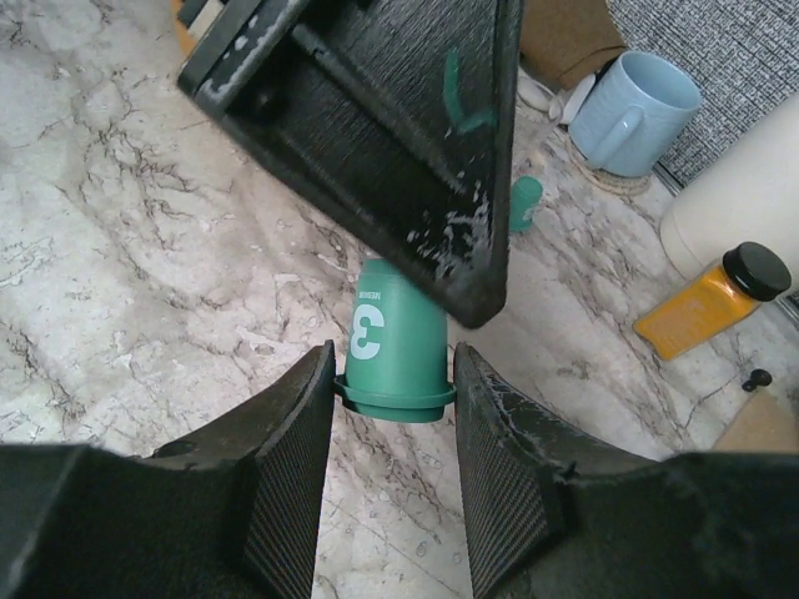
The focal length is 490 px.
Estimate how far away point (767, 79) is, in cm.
50.0
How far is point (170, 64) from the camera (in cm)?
42.9
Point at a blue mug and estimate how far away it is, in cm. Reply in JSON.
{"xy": [644, 100], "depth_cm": 44.8}
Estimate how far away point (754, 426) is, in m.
0.390
